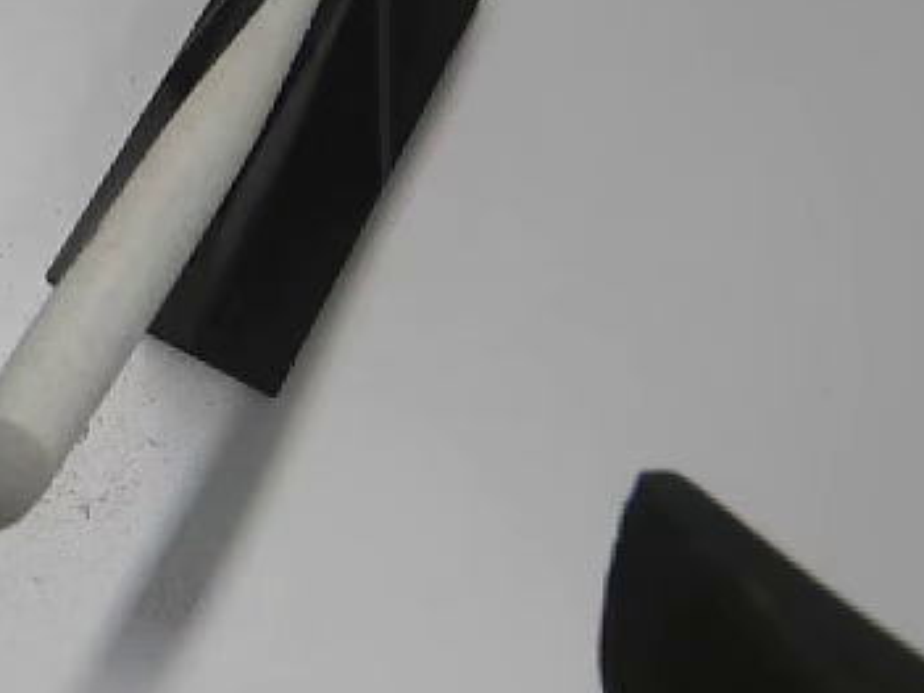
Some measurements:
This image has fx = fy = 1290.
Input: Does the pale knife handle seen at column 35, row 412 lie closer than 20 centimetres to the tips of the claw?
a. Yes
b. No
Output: a
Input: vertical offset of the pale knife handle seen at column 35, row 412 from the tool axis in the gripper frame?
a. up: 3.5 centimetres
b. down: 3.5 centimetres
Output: b
